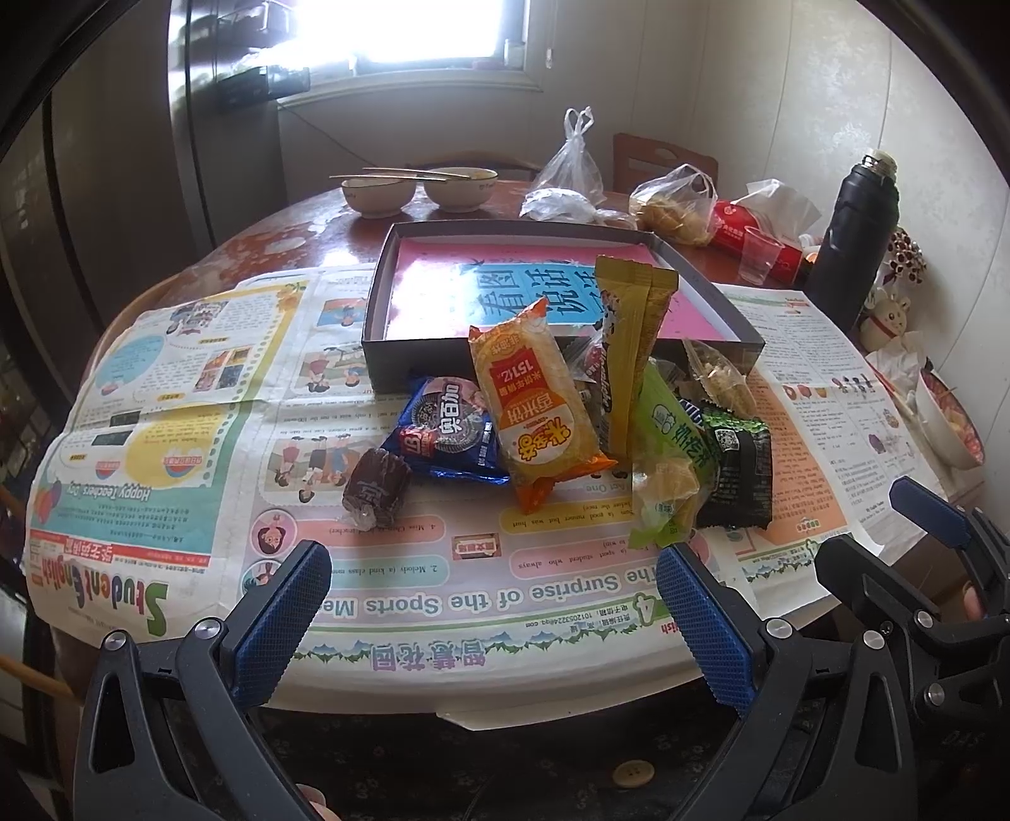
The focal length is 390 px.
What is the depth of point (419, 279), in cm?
32.7
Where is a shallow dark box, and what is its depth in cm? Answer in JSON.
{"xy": [391, 360], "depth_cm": 22.5}
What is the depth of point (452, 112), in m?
0.993
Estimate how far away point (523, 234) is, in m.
0.389
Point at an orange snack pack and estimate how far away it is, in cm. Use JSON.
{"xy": [548, 440], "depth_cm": 18.1}
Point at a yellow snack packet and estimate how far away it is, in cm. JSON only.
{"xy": [636, 292], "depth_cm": 15.8}
